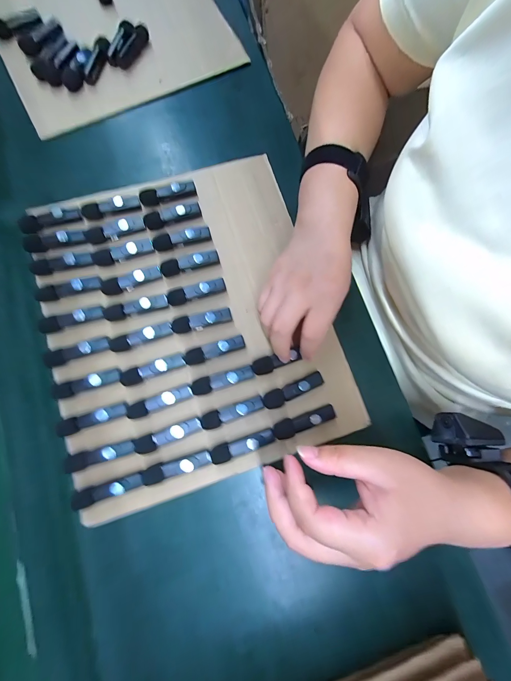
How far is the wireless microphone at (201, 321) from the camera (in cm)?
31.0
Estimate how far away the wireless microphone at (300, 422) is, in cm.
29.3
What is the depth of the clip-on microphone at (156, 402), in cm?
28.8
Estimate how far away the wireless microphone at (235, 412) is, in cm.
29.0
